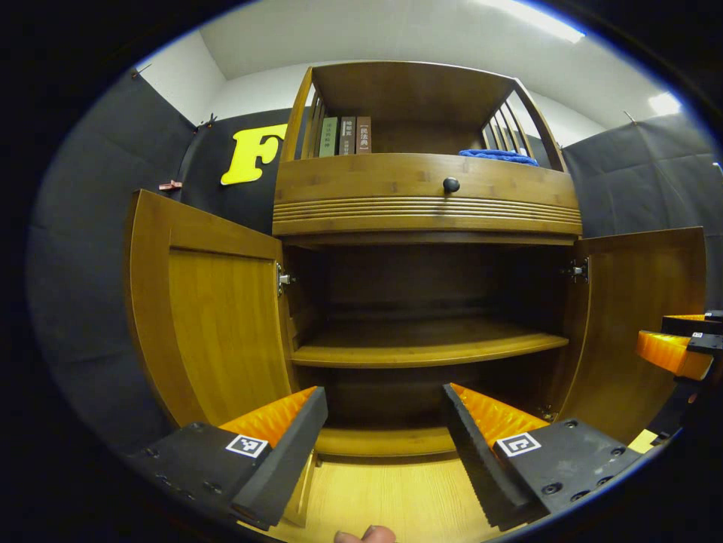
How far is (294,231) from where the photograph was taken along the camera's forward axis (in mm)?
367

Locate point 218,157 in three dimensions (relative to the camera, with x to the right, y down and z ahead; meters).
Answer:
(-0.627, -0.549, 0.788)

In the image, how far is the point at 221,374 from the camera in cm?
18.0

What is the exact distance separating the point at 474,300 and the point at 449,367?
26.5 centimetres

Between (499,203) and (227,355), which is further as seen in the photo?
(499,203)

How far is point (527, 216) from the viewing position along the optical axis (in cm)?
33.3

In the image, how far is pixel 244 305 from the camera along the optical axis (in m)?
0.25

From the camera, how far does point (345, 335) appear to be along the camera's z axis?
0.54 meters

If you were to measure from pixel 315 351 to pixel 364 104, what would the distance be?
836 millimetres

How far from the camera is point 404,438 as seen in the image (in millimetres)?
449

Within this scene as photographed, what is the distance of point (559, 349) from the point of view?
359 mm

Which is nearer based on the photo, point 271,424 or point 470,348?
point 271,424

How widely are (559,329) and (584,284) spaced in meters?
0.14

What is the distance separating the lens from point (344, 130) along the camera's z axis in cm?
59.8

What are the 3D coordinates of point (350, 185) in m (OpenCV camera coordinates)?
(-0.020, -0.157, 0.366)

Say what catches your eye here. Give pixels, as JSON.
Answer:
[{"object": "pale wood floor", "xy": [384, 505]}]

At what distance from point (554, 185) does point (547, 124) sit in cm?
22.0

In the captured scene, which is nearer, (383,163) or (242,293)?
(242,293)
